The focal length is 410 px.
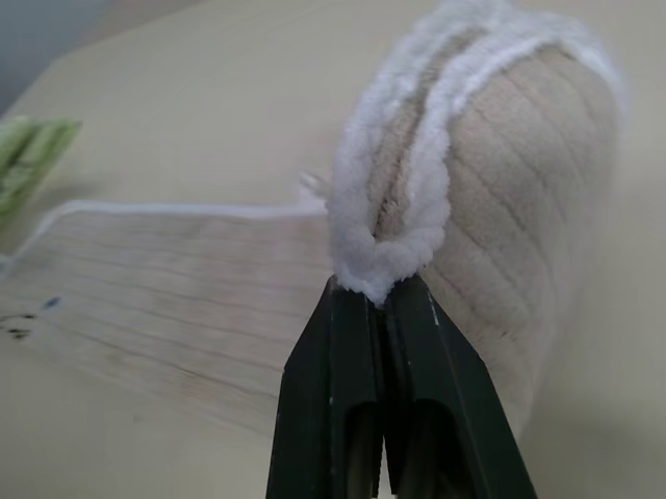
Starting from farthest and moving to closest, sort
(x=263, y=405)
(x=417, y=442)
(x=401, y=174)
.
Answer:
(x=263, y=405) → (x=401, y=174) → (x=417, y=442)

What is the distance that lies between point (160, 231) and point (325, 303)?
22.9cm

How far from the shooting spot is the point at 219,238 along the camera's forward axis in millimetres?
246

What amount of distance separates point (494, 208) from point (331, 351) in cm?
5.7

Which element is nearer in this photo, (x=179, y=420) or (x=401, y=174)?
(x=401, y=174)

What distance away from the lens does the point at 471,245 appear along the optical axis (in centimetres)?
9.4

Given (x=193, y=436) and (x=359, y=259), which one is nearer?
(x=359, y=259)

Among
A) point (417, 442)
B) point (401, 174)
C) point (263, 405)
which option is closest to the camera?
point (417, 442)

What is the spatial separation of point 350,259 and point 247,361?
13.4 centimetres

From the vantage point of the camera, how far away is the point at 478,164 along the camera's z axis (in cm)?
9.6

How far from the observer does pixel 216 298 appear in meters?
0.221

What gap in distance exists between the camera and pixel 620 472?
0.389 ft

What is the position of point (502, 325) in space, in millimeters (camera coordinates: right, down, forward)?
(41, 18, 99)

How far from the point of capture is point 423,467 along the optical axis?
2.43 inches

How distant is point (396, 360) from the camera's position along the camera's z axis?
65mm

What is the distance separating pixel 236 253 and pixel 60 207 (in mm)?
237

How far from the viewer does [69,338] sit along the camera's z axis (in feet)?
0.846

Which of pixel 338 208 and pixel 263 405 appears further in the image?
pixel 263 405

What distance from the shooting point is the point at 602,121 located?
0.397 feet

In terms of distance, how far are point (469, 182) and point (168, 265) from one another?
20.6 centimetres

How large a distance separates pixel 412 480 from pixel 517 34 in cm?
11.1

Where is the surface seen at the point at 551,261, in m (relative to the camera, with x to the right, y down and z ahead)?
(0.059, 0.003, 0.109)

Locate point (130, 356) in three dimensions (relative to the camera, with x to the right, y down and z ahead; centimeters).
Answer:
(-11.0, 5.8, 22.7)
